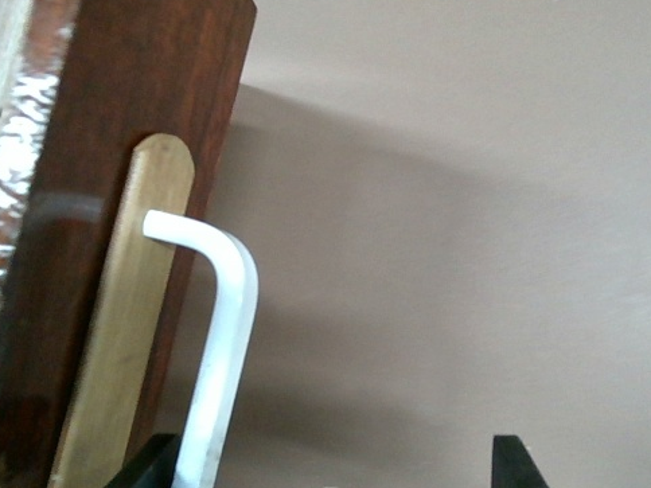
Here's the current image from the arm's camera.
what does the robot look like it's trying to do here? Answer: it seems to be reaching for a handle, maybe to open a door or cabinet.
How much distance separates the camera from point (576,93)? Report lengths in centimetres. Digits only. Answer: 26.5
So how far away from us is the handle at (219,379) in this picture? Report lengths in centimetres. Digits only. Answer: 13.1
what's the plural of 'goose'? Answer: the plural of 'goose' is 'geese'.
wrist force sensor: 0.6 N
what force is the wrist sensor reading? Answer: the wrist force sensor reads 0.6 N.
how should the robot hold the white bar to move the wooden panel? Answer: grip it firmly, pull gently
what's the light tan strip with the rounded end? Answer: it looks like a backing plate that the handle is mounted on.
